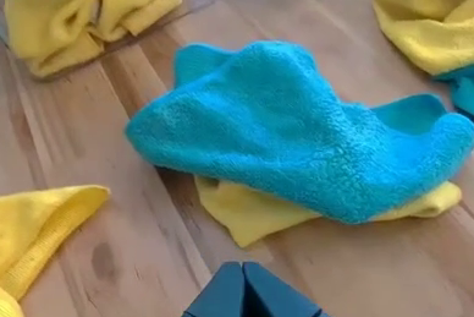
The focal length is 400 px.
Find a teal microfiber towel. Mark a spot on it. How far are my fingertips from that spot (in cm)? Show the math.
Where the fingertips would meet: at (245, 278), depth ≈ 10.9 cm
Teal microfiber towel: at (253, 125), depth ≈ 27.8 cm
Ahead = object depth - fingertip depth = 27.8 - 10.9 = 16.9 cm
Right of the fingertips ≈ 2.2 cm
Down from the fingertips ≈ -7.9 cm
Straight-line distance = √(ahead² + right² + down²) = √(16.9² + 2.2² + (-7.9)²) = 18.8 cm
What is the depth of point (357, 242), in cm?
27.2
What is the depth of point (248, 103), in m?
0.293
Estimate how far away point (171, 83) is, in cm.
38.0
